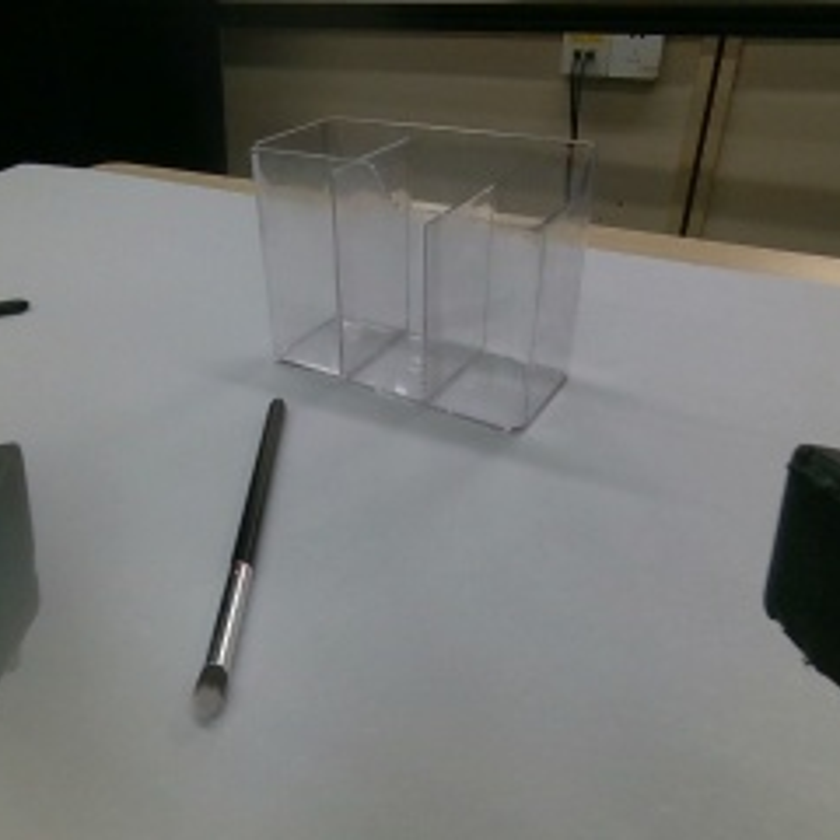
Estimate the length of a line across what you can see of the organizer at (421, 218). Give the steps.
Actual size ≈ 11.3 cm
Opposite edges: (399, 393), (426, 128)
Size in pixels = √((426 - 399)² + (393 - 128)²) = 266 px
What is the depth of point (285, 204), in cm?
31.3
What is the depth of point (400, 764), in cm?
18.6
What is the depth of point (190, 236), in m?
0.520
